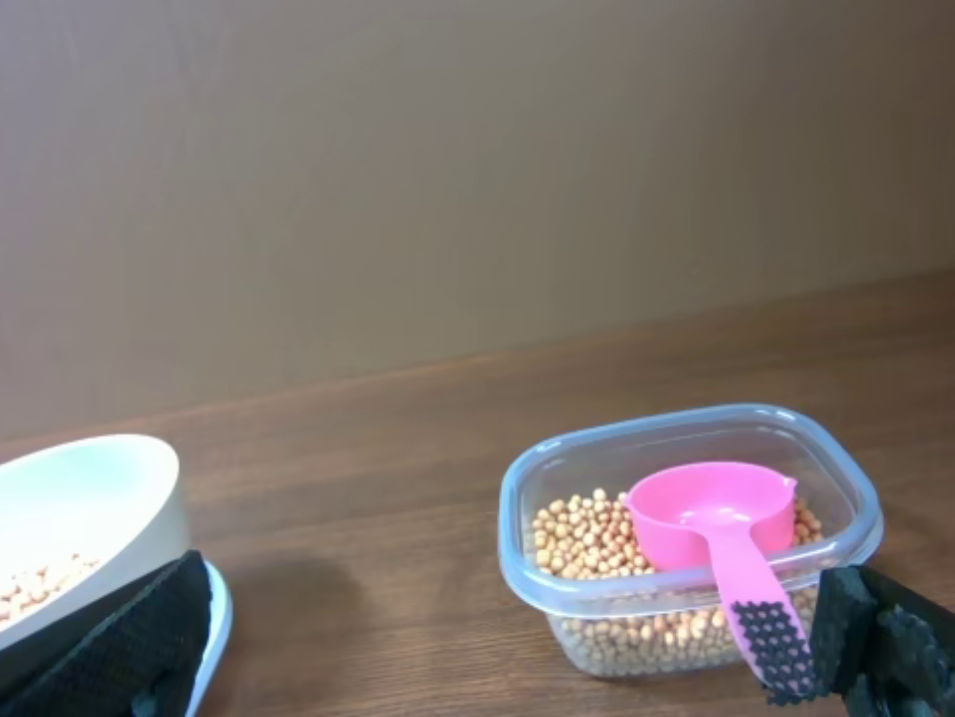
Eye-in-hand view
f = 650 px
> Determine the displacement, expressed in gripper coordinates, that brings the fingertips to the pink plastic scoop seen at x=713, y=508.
right: 0.093 metres, down: 0.130 metres, forward: 0.188 metres
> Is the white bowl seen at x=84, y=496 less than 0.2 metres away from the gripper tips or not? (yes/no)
no
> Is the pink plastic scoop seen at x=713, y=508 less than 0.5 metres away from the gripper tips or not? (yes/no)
yes
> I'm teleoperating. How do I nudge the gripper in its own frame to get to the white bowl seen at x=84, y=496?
left: 0.258 metres, down: 0.159 metres, forward: 0.233 metres
